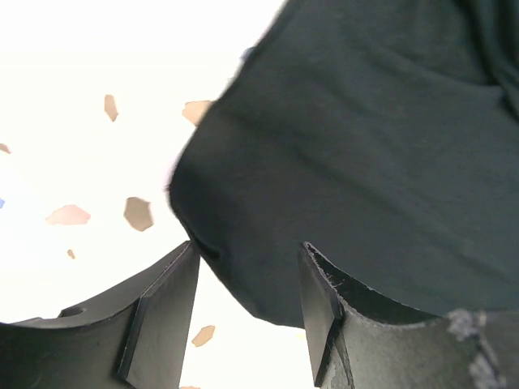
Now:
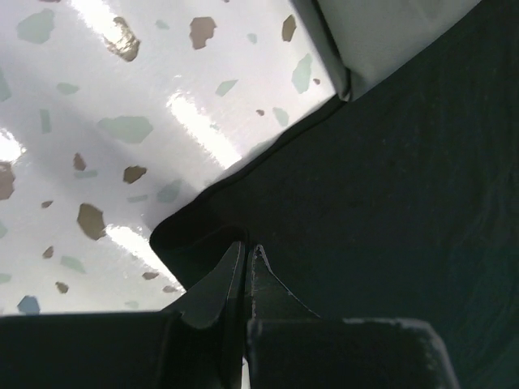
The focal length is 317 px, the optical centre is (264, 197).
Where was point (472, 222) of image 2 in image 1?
out of view
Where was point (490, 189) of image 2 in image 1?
out of view
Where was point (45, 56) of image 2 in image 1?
out of view
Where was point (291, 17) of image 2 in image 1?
out of view
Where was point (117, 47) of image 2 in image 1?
out of view
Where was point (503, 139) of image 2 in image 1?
out of view
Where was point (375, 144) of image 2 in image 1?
out of view
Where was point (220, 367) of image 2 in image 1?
on the gripper
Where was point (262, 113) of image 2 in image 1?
out of view
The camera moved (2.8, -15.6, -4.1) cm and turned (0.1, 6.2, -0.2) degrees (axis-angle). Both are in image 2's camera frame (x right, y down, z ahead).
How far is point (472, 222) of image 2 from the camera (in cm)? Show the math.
Match in image 1: out of view, so can't triangulate
Estimated depth: about 31.5 cm
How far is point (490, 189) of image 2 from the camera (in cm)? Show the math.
Match in image 1: out of view, so can't triangulate
Estimated depth: about 31.0 cm
